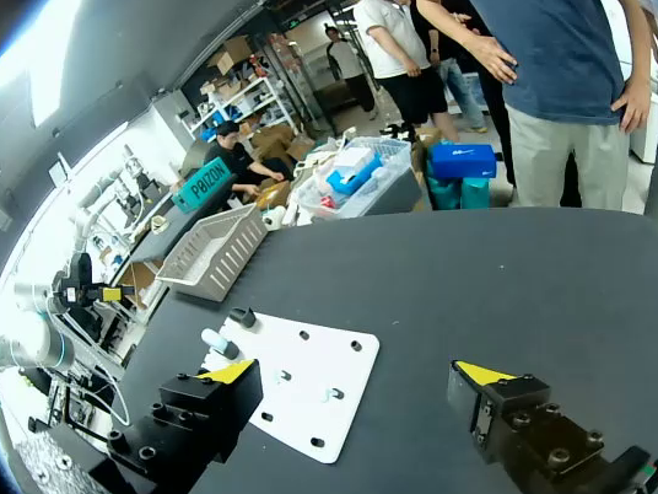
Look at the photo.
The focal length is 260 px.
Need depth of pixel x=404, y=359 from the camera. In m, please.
Pixel x=404, y=359 appears at a camera distance of 0.255 meters.
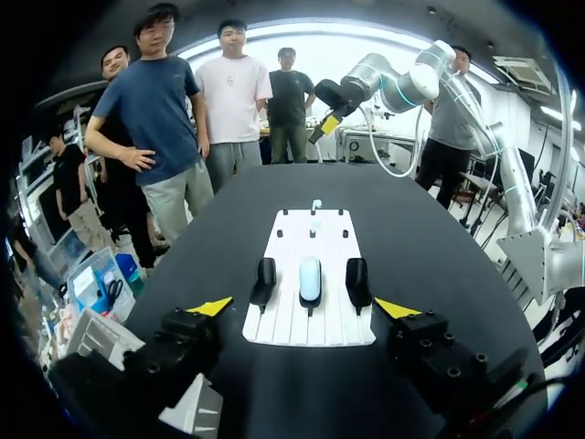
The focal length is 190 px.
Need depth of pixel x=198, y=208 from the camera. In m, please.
Pixel x=198, y=208 appears at a camera distance of 0.915 meters.
